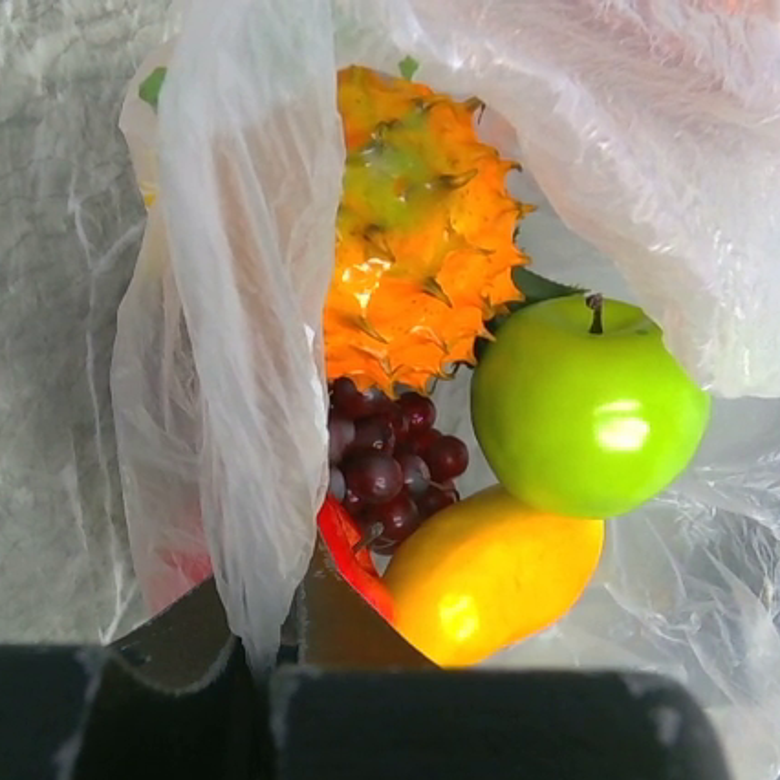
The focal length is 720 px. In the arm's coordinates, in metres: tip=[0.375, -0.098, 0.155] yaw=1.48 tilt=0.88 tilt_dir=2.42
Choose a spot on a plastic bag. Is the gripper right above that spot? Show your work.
Plastic bag: at (713, 145)
Where the gripper would land: (79, 422)
Error right in the picture ≈ 0.109 m
Error up in the picture ≈ 0.084 m
Picture right, in the arm's axes = (cos(yaw), sin(yaw)) = (cos(1.48), sin(1.48)) = (0.091, 0.996)
Picture up, in the arm's axes = (-sin(yaw), cos(yaw)) = (-0.996, 0.091)
Move = error right · picture right + error up · picture up = 0.109 · (0.091, 0.996) + 0.084 · (-0.996, 0.091) = (-0.074, 0.116) m
Goal = tip + move = (0.375, -0.098) + (-0.074, 0.116) = (0.301, 0.018) m
Distance to move = √((-0.074)² + 0.116²) = 0.138 m
Lined up (within 0.02 m)? 0.138 ≥ 0.02, so no
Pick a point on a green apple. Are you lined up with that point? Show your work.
Green apple: at (586, 412)
Where the gripper would land: (79, 422)
Error right in the picture ≈ 0.125 m
Error up in the picture ≈ 0.010 m
Picture right, in the arm's axes = (cos(yaw), sin(yaw)) = (cos(1.48), sin(1.48)) = (0.091, 0.996)
Picture up, in the arm's axes = (-sin(yaw), cos(yaw)) = (-0.996, 0.091)
Move = error right · picture right + error up · picture up = 0.125 · (0.091, 0.996) + 0.010 · (-0.996, 0.091) = (0.001, 0.125) m
Goal = tip + move = (0.375, -0.098) + (0.001, 0.125) = (0.376, 0.027) m
Distance to move = √(0.001² + 0.125²) = 0.125 m
Lined up (within 0.02 m)? 0.125 ≥ 0.02, so no
